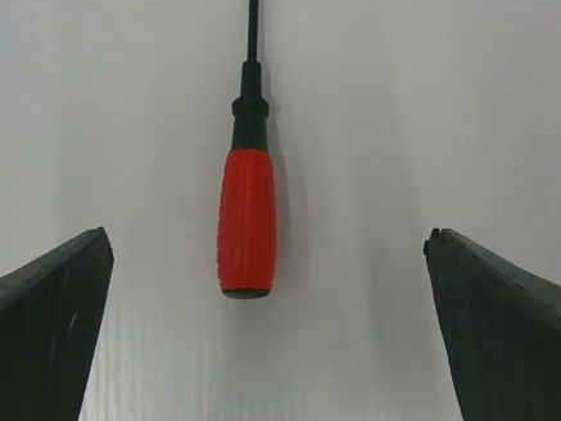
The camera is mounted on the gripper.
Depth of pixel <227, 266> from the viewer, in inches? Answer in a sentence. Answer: Pixel <227, 266> lies at roughly 8.0 inches from the camera.
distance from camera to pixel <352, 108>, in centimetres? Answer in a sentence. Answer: Pixel <352, 108> has a depth from the camera of 23.6 centimetres.
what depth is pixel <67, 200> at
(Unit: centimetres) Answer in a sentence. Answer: Pixel <67, 200> has a depth from the camera of 23.2 centimetres.
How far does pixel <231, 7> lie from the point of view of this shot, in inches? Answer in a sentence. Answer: The camera is separated from pixel <231, 7> by 9.7 inches.
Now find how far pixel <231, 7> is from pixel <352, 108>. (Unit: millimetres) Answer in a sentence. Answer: Pixel <231, 7> lies at a distance from pixel <352, 108> of about 73 millimetres.
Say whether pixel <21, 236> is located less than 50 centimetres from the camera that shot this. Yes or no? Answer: Yes.
